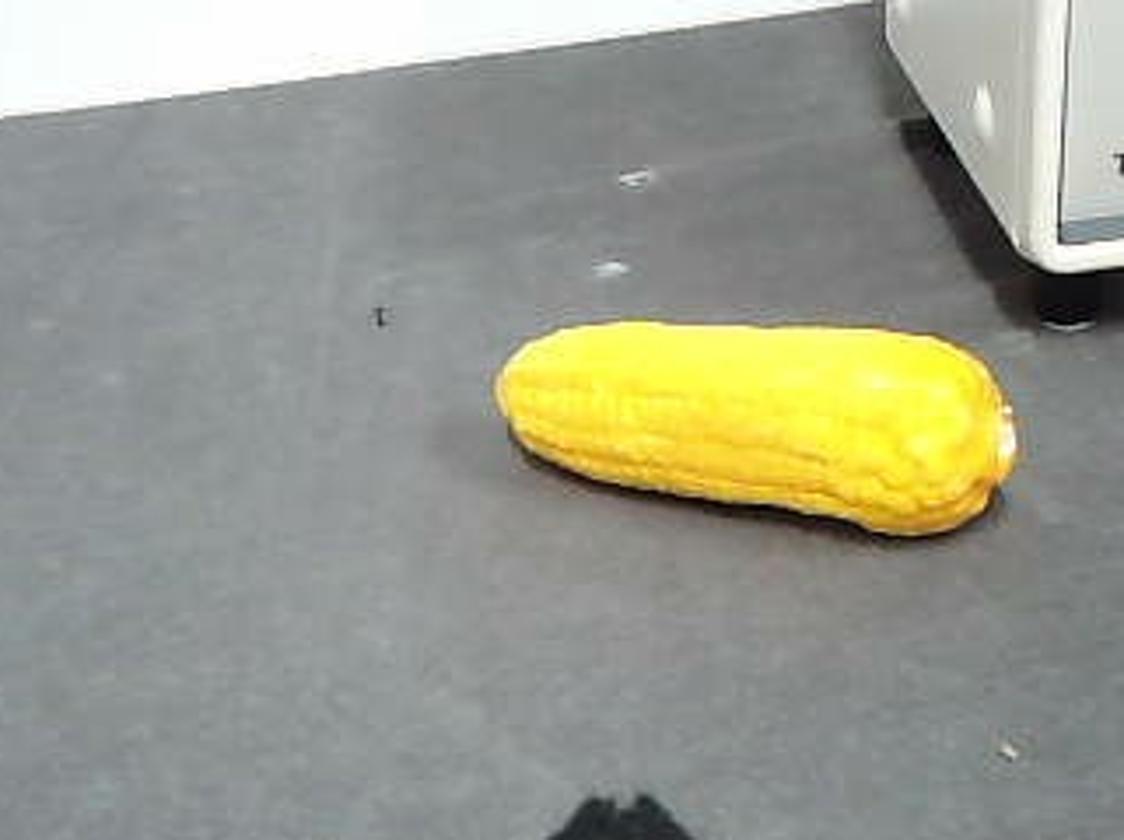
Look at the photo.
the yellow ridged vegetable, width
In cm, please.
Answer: 4.3
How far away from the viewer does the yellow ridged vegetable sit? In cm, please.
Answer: 36.7
